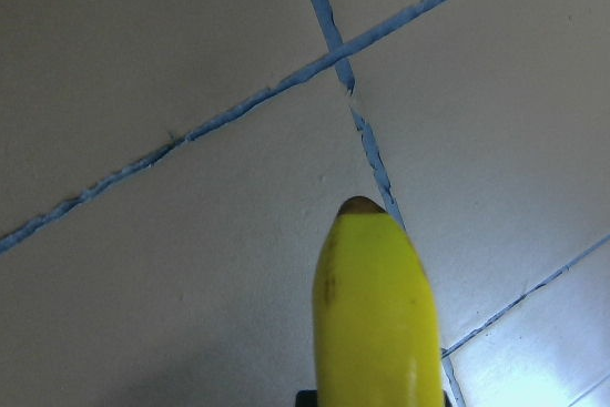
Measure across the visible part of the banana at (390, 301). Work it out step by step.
Actual size ≈ 3.5 cm
Edges: (312, 305), (433, 300)
Apparent size = √((433 − 312)² + (305 − 300)²) = 121 px
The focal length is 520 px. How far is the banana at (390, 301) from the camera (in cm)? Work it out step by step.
Depth = focal length × actual size / apparent size = 520 × 3.5 / 121 = 15.0 cm
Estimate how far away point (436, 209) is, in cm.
43.6
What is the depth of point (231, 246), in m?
0.353
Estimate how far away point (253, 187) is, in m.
0.338
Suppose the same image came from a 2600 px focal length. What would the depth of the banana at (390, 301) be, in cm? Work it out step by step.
Depth = focal length × actual size / apparent size = 2600 × 3.5 / 121 = 75.2 cm
